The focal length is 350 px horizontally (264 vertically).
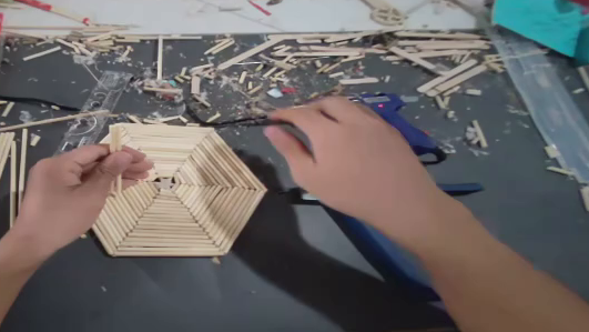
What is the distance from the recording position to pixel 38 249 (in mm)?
200

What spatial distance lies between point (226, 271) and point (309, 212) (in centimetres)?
11.1

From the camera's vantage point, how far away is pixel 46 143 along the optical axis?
0.301m

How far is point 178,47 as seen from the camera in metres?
0.434

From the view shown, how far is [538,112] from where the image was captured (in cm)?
56.6

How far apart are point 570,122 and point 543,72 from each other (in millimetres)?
91

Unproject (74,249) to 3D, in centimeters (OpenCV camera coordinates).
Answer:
(-18.4, 10.0, 26.7)

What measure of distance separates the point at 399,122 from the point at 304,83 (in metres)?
0.117

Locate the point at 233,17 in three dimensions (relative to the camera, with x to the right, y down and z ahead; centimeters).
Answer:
(-7.8, -26.1, 48.9)

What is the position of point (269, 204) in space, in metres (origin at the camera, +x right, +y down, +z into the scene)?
(-0.024, 0.051, 0.371)

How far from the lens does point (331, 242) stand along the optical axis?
1.223 feet

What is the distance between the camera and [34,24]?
366 millimetres

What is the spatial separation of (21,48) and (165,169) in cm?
27.7

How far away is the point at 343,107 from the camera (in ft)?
0.995

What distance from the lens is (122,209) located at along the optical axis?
293 mm

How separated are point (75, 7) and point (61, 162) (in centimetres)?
34.5

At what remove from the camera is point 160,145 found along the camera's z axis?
1.122 ft
